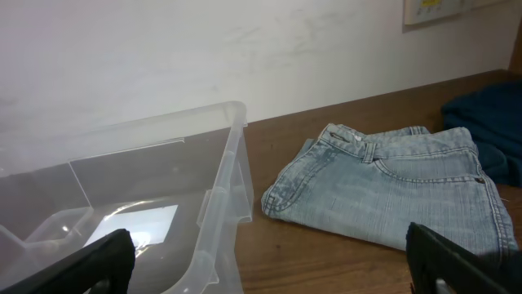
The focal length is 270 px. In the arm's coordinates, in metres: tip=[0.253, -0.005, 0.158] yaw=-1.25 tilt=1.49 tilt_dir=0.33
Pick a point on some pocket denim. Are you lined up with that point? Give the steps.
Pocket denim: pixel (363, 184)
Where the gripper would land if lowered vertically: below the picture
Offset right in the picture ≈ 0.095 m
Offset up in the picture ≈ 0.182 m
Picture right, in the arm's axes = (cos(yaw), sin(yaw)) = (cos(-1.25), sin(-1.25)) = (0.315, -0.949)
Picture up, in the arm's axes = (-sin(yaw), cos(yaw)) = (0.949, 0.315)
Move = offset right · picture right + offset up · picture up = 0.095 · (0.315, -0.949) + 0.182 · (0.949, 0.315) = (0.203, -0.033) m
Target = tip + move = (0.253, -0.005) + (0.203, -0.033) = (0.456, -0.038) m
Length of the move = √(0.203² + (-0.033)²) = 0.206 m
Lined up (within 0.02 m)? 0.206 ≥ 0.02, so no
